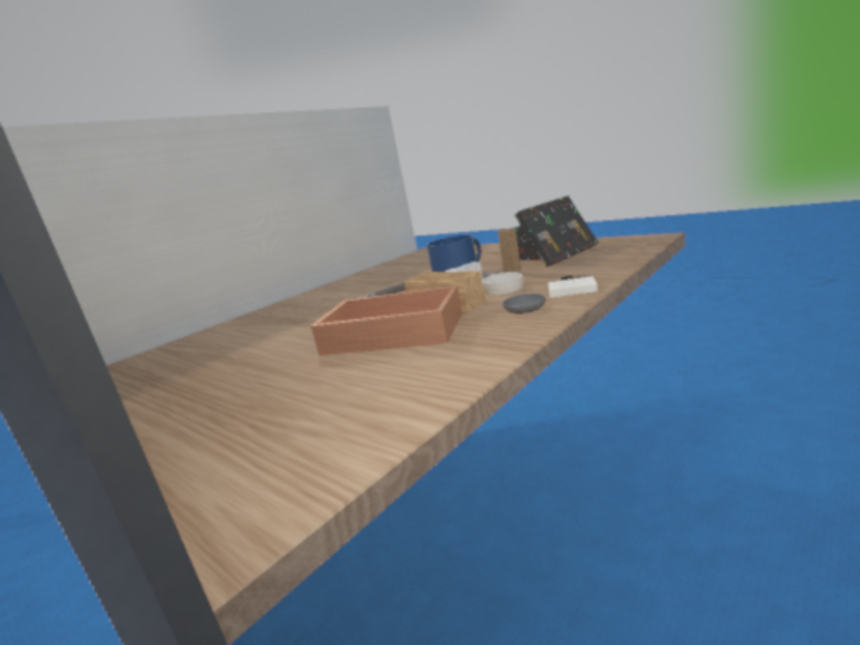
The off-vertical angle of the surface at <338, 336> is 0 degrees.
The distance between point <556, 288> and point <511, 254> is 0.175 m.
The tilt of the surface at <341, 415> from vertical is 90 degrees.
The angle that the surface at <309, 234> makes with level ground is 90 degrees.
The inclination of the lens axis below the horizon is 17 degrees.
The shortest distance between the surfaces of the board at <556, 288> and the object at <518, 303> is 0.023 m.
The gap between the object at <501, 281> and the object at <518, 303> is 0.062 m.
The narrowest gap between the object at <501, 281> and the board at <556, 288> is 0.050 m.
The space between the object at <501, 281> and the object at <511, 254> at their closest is 0.046 m.
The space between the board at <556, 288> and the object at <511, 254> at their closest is 0.133 m.
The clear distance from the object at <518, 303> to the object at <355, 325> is 0.062 m.
